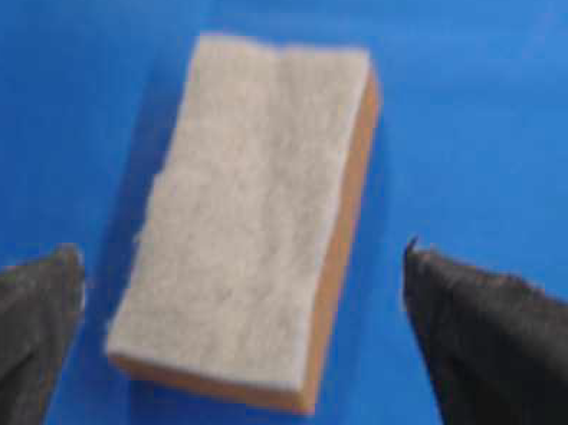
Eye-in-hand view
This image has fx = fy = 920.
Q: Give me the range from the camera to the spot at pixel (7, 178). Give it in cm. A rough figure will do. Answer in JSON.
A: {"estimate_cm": 30}
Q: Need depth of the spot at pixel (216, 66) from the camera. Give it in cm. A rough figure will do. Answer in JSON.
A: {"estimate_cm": 29}
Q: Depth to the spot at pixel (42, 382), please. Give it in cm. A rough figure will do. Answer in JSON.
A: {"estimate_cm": 14}
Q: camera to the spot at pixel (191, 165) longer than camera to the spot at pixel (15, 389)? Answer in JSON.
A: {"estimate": true}
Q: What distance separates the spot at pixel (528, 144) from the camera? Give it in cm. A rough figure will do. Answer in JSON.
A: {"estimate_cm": 27}
